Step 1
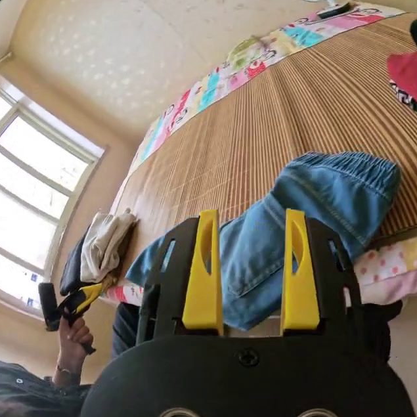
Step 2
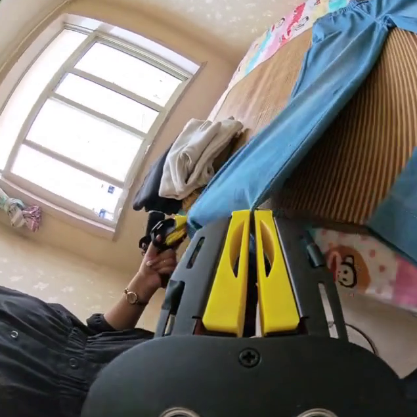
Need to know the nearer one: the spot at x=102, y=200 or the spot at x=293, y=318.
The spot at x=293, y=318.
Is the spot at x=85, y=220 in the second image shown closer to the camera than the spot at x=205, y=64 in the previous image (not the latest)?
No.
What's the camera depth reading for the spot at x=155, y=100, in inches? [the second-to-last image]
Approx. 62.2 inches.
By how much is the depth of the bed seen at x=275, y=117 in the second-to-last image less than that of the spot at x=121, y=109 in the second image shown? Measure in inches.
45.3 inches.
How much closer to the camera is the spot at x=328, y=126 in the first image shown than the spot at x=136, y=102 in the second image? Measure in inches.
51.7 inches.
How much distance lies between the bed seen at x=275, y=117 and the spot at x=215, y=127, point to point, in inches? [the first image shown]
Approx. 10.4 inches.
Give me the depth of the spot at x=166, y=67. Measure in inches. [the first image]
Approx. 51.0 inches.
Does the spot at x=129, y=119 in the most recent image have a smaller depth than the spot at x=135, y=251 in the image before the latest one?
No.
